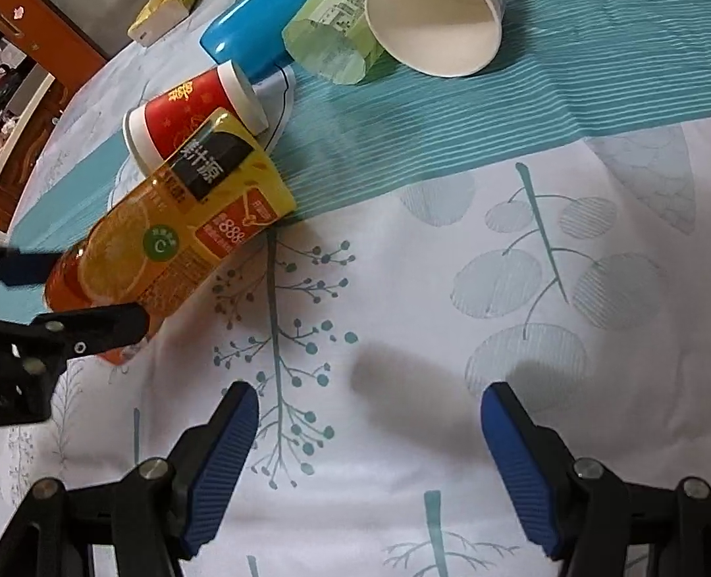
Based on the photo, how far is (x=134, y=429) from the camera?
0.651 ft

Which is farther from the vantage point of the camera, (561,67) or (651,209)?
(561,67)

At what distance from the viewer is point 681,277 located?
11.4 centimetres

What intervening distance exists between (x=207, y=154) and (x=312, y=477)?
0.450ft

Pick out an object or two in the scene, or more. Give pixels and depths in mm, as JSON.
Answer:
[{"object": "worktop", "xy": [566, 356], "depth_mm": 125}]

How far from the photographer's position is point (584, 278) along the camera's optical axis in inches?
5.18

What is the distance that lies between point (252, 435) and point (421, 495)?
0.064 meters

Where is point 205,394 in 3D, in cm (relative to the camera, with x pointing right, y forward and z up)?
(-7.4, 18.5, -5.2)

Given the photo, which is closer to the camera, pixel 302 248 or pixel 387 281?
pixel 387 281

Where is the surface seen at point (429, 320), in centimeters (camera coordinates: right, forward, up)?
(2.8, 15.3, -1.2)

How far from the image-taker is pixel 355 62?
0.202 m

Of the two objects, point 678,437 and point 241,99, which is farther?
point 241,99

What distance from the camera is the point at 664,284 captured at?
0.116 meters

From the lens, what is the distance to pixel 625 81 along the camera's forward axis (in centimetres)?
15.0

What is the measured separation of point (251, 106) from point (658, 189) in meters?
0.213

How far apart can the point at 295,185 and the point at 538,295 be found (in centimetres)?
13.7

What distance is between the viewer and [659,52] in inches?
5.73

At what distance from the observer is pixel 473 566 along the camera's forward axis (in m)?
0.110
